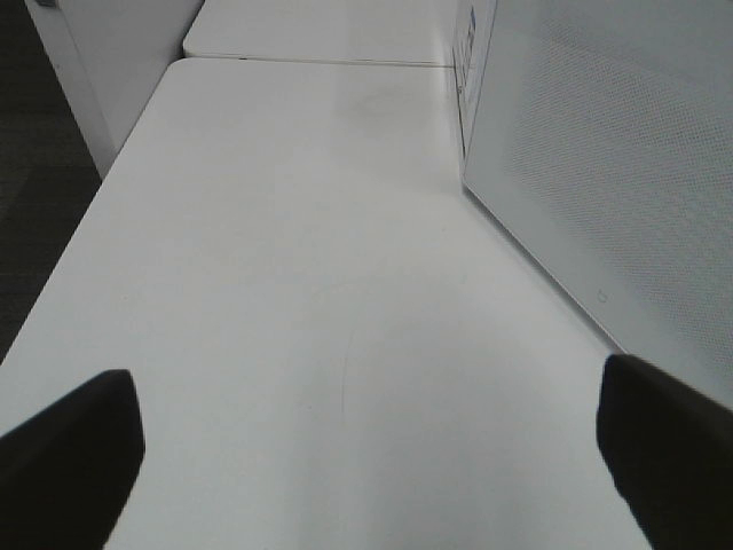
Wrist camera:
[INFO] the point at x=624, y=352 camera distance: 419 millimeters
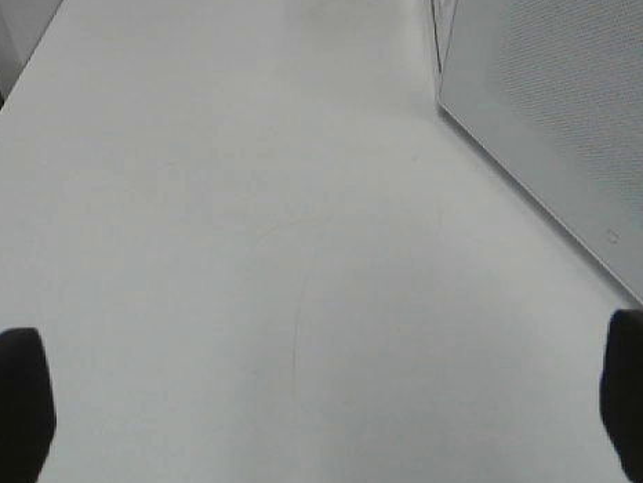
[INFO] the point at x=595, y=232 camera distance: 428 millimeters
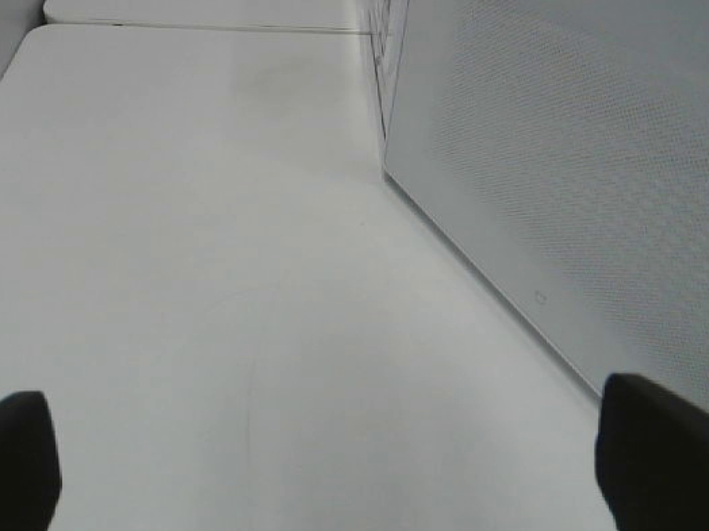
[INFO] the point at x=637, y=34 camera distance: 311 millimeters
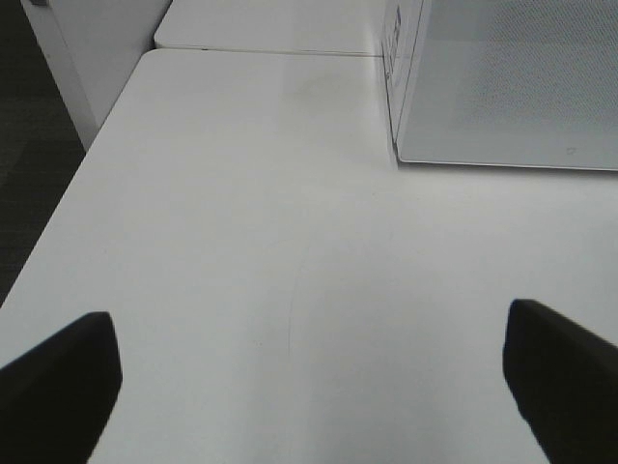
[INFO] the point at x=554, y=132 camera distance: 493 millimeters
